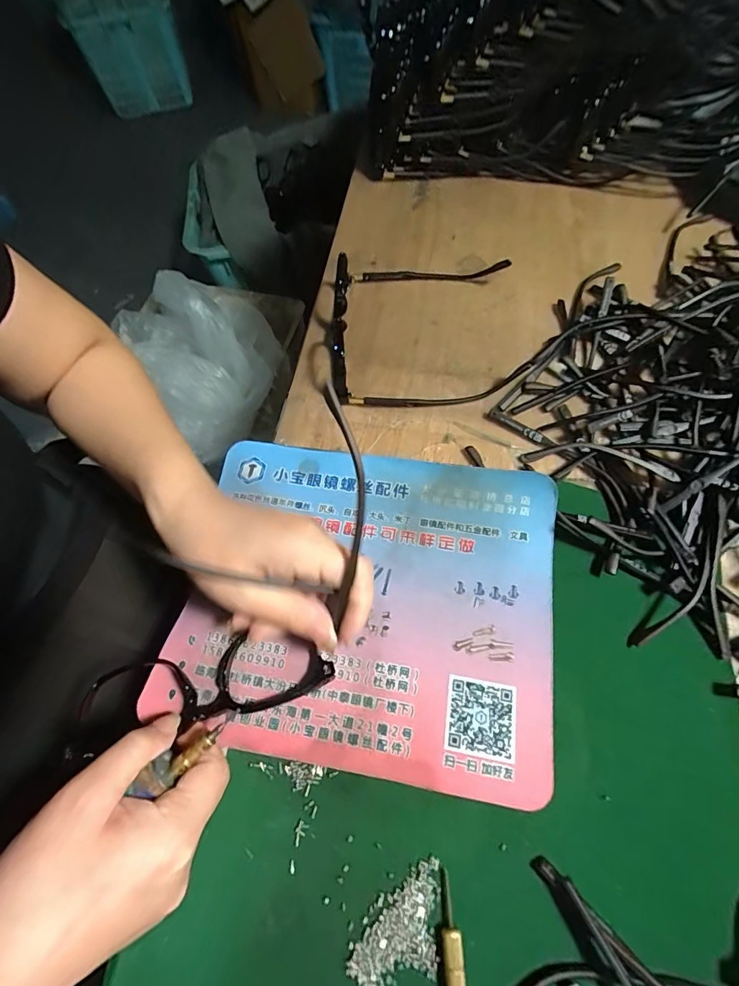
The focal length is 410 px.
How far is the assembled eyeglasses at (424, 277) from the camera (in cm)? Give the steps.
Endpoints: (330, 362), (531, 362)
Physical size ~ 16.8 cm
Size in pixels = 531 - 330 = 201 px
Distance = focal length * physical size / size in pixels = 410 * 16.8 / 201 = 34.3 cm
